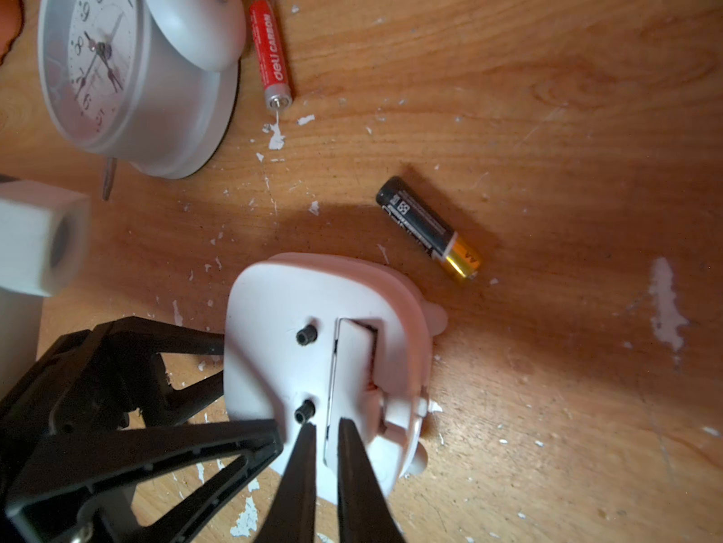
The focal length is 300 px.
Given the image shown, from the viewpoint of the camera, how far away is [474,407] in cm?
13.8

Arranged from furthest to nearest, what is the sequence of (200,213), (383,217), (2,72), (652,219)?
(2,72) > (200,213) > (383,217) > (652,219)

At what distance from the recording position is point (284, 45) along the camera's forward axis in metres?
0.155

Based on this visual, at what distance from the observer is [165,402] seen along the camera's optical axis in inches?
6.16

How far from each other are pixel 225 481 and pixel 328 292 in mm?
83

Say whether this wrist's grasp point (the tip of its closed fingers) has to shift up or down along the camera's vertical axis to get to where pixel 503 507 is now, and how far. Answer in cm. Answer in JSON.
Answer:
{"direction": "down", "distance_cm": 4.4}

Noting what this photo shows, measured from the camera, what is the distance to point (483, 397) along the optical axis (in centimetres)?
13.6

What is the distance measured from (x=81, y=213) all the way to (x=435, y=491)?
186mm

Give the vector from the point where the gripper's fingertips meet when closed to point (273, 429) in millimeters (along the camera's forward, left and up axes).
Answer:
(27, 26, -12)

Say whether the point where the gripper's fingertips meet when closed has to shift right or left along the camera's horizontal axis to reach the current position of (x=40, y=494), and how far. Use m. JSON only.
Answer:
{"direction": "left", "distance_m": 0.084}

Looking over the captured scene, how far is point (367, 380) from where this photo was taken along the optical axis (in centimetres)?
11.3

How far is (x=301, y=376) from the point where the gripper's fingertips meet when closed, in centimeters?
3.2

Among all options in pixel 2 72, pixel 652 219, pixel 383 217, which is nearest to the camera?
pixel 652 219

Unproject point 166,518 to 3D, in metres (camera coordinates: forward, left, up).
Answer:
(0.114, 0.078, -0.091)

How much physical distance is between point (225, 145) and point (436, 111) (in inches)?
4.90

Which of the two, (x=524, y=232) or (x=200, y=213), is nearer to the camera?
(x=524, y=232)

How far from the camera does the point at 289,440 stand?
0.128 metres

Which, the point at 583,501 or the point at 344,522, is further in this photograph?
the point at 583,501

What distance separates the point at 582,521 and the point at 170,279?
9.95 inches

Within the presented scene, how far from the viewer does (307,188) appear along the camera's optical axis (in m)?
0.159

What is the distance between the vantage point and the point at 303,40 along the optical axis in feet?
0.496

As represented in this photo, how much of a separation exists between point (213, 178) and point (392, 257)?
12.6cm

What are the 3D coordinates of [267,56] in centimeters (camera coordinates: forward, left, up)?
(14.5, 4.8, 10.0)

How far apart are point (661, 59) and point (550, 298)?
78 millimetres

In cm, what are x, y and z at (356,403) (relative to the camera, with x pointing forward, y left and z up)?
(11.3, 0.3, -4.5)

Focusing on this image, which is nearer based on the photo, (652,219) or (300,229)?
(652,219)

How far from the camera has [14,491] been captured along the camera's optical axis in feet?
0.260
